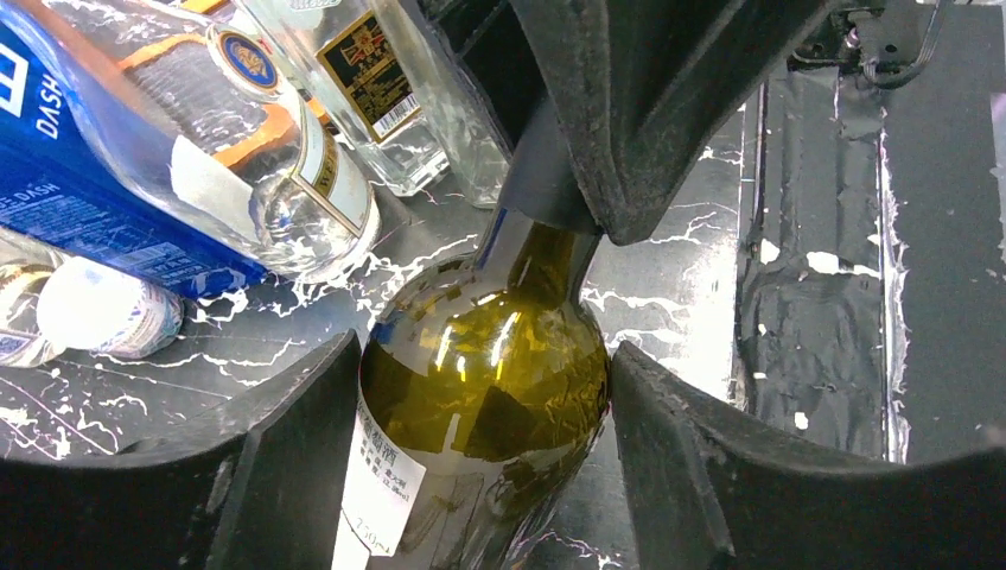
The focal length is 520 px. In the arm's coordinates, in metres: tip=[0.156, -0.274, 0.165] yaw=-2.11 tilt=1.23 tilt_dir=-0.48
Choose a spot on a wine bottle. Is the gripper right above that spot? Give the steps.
Wine bottle: pixel (486, 392)
Where the gripper would land: (485, 350)
Error right in the image ≈ 0.005 m
Error up in the image ≈ -0.017 m
Image right, in the arm's axes = (cos(yaw), sin(yaw)) = (cos(-2.11), sin(-2.11)) = (-0.513, -0.858)
Image up, in the arm's axes = (-sin(yaw), cos(yaw)) = (0.858, -0.513)
Move = error right · image right + error up · image up = 0.005 · (-0.513, -0.858) + (-0.017) · (0.858, -0.513) = (-0.017, 0.004) m
Target = tip + move = (0.156, -0.274) + (-0.017, 0.004) = (0.139, -0.270) m
Distance to move = √((-0.017)² + 0.004²) = 0.017 m
Lined up (within 0.02 m)? 0.017 < 0.02, so yes
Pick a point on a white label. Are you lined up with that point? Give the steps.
White label: pixel (386, 474)
Where the gripper would land: (485, 350)
Error right in the image ≈ -0.023 m
Error up in the image ≈ -0.034 m
Image right, in the arm's axes = (cos(yaw), sin(yaw)) = (cos(-2.11), sin(-2.11)) = (-0.513, -0.858)
Image up, in the arm's axes = (-sin(yaw), cos(yaw)) = (0.858, -0.513)
Move = error right · image right + error up · image up = -0.023 · (-0.513, -0.858) + (-0.034) · (0.858, -0.513) = (-0.017, 0.037) m
Target = tip + move = (0.156, -0.274) + (-0.017, 0.037) = (0.139, -0.237) m
Distance to move = √((-0.017)² + 0.037²) = 0.041 m
Lined up (within 0.02 m)? 0.041 ≥ 0.02, so no
